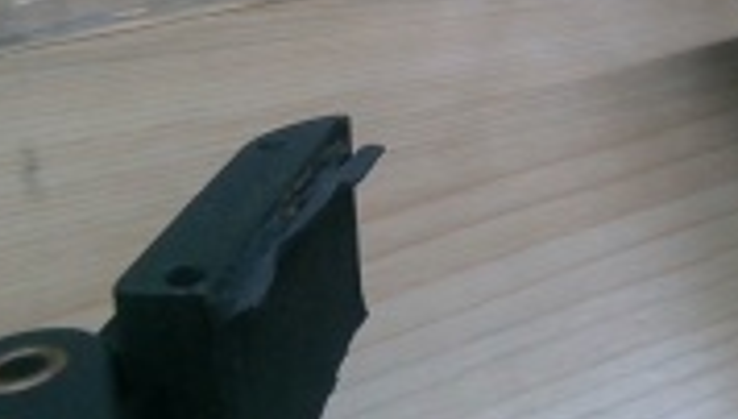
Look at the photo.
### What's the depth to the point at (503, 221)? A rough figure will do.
~9 inches.

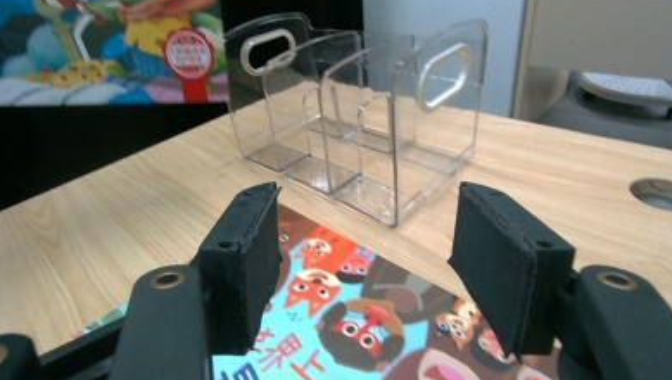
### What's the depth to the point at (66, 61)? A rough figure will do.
~10 inches.

